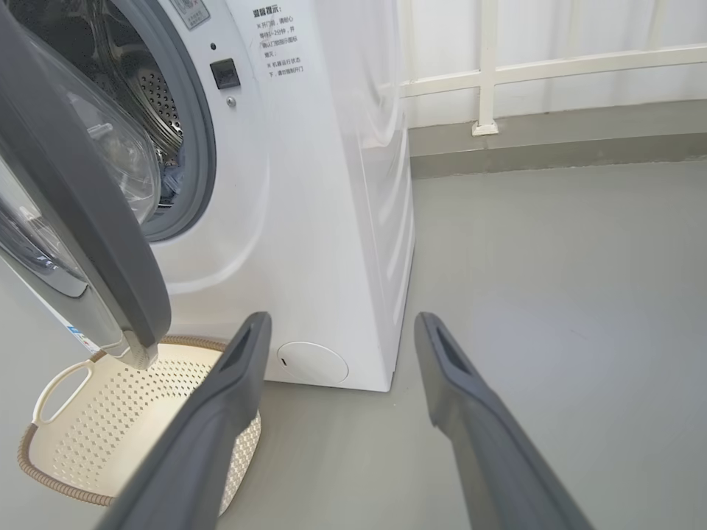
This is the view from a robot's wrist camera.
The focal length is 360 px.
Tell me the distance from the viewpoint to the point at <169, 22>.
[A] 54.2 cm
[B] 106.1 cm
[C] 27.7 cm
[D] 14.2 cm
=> [C]
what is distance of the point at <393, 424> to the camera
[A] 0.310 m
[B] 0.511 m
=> [B]
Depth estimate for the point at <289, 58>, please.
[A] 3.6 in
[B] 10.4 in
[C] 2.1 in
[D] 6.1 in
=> [B]
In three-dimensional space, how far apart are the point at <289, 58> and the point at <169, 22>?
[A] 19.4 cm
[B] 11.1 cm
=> [B]
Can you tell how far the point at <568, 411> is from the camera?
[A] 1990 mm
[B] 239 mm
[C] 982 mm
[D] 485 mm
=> [D]
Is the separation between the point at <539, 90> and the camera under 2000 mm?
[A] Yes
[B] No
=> [A]
